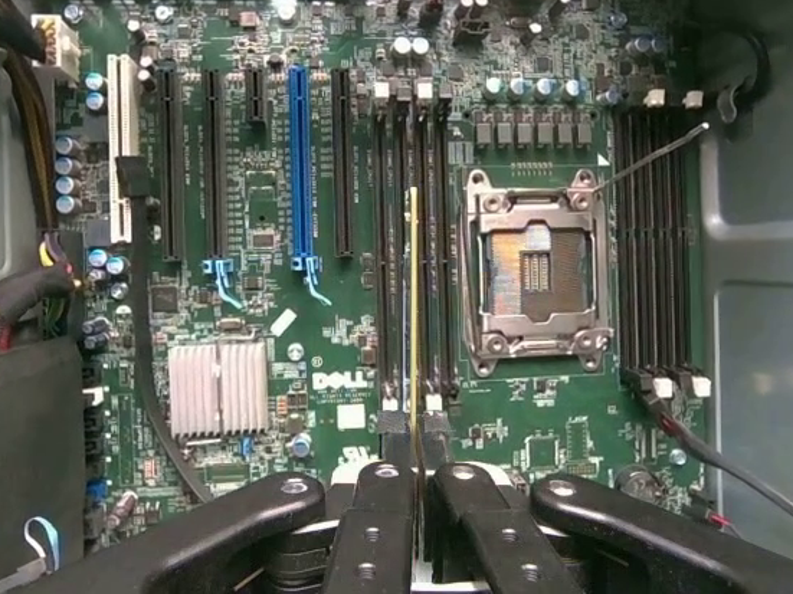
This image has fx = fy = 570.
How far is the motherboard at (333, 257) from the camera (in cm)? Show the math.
Physical size: about 30.4 cm
Edges: (86, 272), (697, 236)
Size in the image = sqrt((697 - 86)^2 + (272 - 236)^2) = 612 px
Distance = focal length * physical size / size in the image = 570 * 30.4 / 612 = 28.3 cm
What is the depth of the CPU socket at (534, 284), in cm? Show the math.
Physical size: about 8.3 cm
Edges: (531, 189), (538, 356)
Size in the image = sqrt((538 - 531)^2 + (356 - 189)^2) = 167 px
Distance = focal length * physical size / size in the image = 570 * 8.3 / 167 = 28.3 cm
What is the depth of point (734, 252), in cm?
27.5
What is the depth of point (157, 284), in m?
0.270
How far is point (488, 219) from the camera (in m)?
0.279
